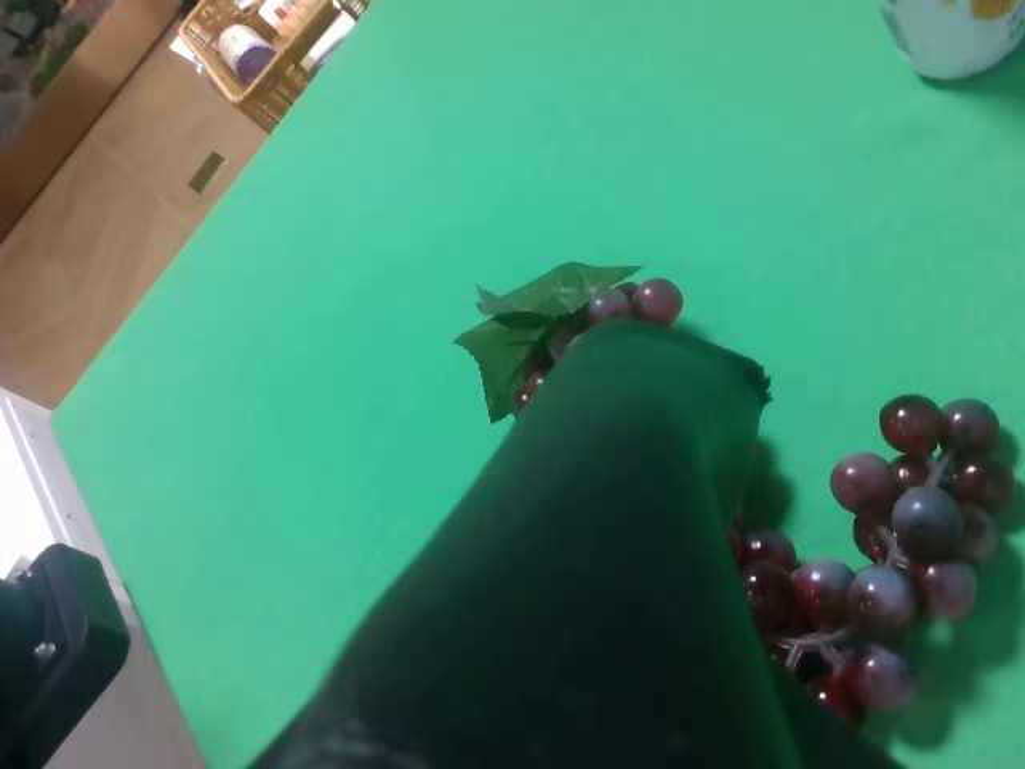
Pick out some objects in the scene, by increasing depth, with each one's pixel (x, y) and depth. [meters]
- red grape bunch: [924, 523]; 0.268 m
- red grape bunch: [660, 301]; 0.353 m
- white bottle: [939, 39]; 0.366 m
- brown wicker basket: [266, 101]; 1.080 m
- white bottle: [241, 47]; 1.284 m

